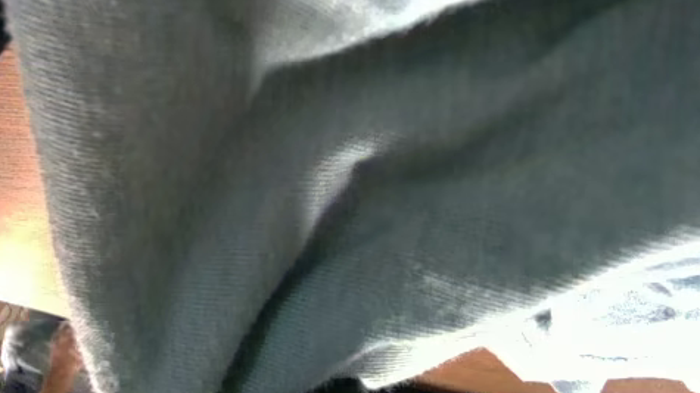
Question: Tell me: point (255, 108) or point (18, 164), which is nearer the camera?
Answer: Point (255, 108), I think.

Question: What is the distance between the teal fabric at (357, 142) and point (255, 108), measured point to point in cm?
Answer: It comes to 1.9cm.

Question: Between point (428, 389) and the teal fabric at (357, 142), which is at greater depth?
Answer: My answer is point (428, 389).

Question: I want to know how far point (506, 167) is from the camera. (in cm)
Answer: Around 8.4cm.

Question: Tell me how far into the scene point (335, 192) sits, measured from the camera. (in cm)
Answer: It's about 8.8cm away.

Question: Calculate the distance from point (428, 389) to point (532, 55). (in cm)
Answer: approx 24.4cm

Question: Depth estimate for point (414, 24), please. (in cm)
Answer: It's about 7.6cm away.

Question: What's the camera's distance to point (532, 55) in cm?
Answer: It's roughly 7.6cm from the lens.

